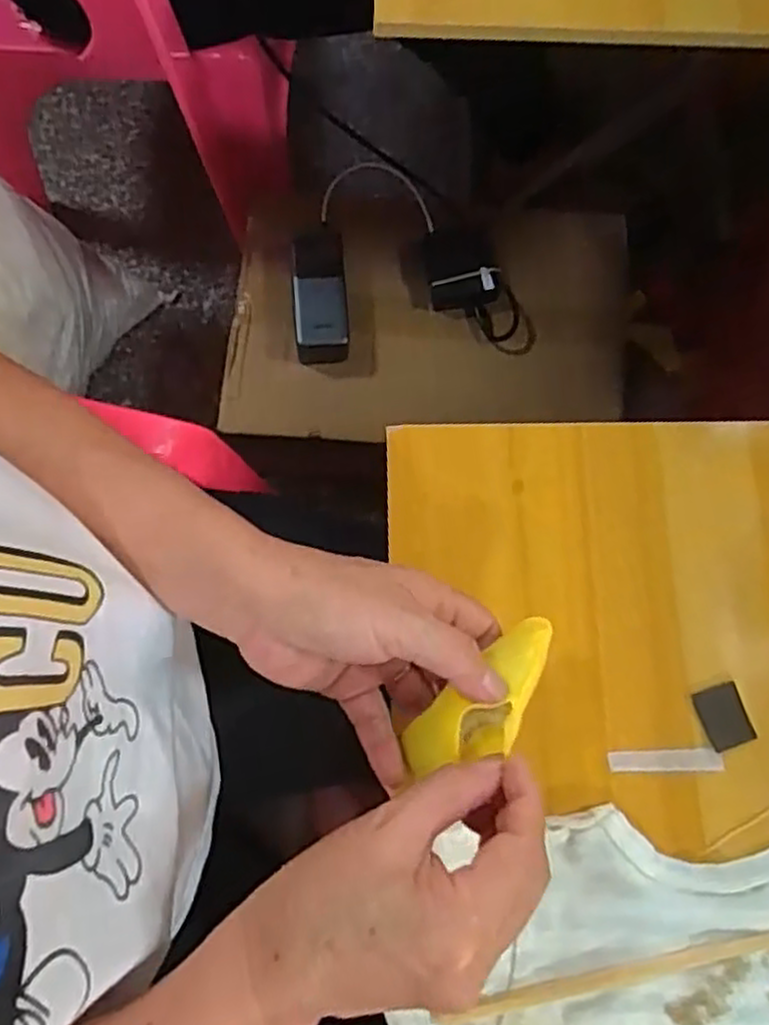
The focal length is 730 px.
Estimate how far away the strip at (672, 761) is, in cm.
38.1
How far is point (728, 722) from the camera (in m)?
0.38
